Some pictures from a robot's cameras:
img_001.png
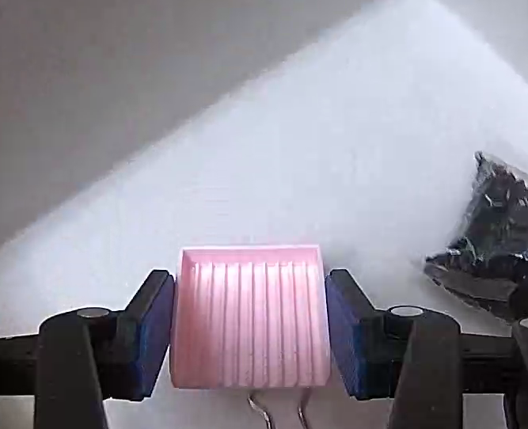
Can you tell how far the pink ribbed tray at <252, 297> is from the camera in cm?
~14.7 cm

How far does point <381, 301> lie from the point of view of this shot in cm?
~20.4 cm

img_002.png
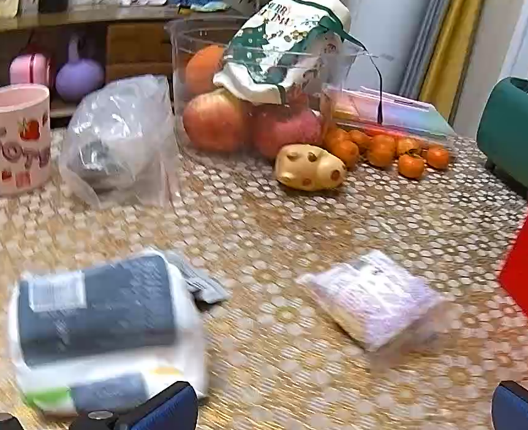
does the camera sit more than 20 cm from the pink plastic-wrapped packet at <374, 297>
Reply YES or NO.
YES

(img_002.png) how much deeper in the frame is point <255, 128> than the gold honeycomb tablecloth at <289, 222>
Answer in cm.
~7.8 cm

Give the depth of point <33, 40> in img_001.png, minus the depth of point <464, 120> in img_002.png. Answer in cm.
-156.7 cm

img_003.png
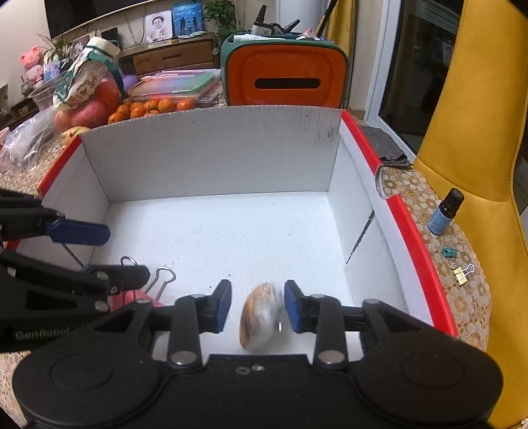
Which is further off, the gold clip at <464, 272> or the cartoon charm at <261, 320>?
The gold clip

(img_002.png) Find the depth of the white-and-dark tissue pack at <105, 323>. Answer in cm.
~22.7 cm

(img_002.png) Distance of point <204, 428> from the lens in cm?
~24.2 cm

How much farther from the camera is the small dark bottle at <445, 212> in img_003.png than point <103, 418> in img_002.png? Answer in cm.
13.1 cm

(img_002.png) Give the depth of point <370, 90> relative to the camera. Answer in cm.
~66.1 cm

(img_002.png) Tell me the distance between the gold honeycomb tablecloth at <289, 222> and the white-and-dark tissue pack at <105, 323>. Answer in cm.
~24.2 cm

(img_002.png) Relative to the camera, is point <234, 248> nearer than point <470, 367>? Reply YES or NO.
NO

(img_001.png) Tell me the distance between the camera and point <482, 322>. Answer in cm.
~19.8 cm

